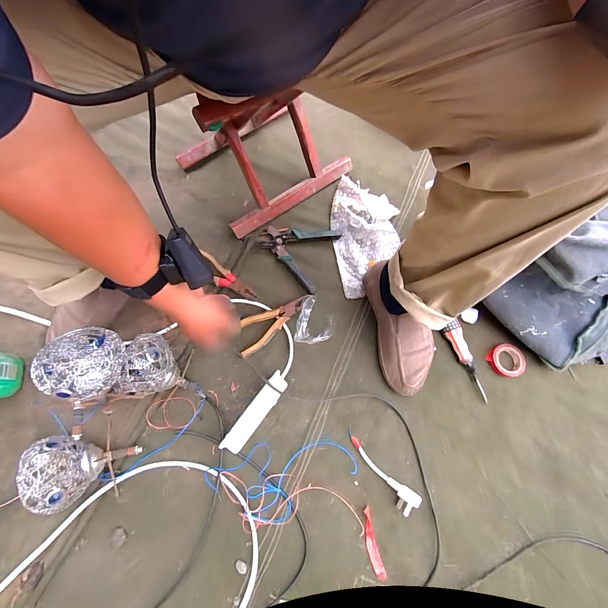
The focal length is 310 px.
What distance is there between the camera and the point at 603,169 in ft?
0.711

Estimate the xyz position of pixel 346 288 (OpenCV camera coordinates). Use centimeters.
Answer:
(8.8, -3.2, 63.8)

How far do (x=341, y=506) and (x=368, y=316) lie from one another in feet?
1.106

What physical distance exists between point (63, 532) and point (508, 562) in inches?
27.96

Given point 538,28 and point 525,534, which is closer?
point 538,28

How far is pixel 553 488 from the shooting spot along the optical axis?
0.535 m

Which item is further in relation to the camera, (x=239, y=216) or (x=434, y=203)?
(x=239, y=216)

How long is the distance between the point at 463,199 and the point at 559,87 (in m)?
0.123

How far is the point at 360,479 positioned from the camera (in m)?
0.529

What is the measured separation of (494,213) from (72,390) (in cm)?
52.6

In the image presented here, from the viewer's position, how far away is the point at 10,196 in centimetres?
23.7

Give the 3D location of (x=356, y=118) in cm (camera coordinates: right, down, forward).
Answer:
(12.4, -44.3, 74.2)

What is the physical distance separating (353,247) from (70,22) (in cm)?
51.5

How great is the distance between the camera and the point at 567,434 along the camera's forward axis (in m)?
0.560

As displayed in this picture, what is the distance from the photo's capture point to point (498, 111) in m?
0.231

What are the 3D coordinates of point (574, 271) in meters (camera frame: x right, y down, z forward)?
(0.377, -0.045, 0.433)

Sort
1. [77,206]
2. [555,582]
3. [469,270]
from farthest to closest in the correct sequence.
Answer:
[555,582] > [469,270] > [77,206]

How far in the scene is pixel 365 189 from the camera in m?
0.704

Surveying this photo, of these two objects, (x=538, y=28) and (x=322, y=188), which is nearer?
(x=538, y=28)

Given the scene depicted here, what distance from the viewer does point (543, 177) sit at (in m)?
0.242

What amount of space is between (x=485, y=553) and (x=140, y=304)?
2.372 feet

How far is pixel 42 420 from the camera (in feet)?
1.814

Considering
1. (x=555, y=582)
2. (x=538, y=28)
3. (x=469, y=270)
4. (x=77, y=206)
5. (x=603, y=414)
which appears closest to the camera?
(x=538, y=28)
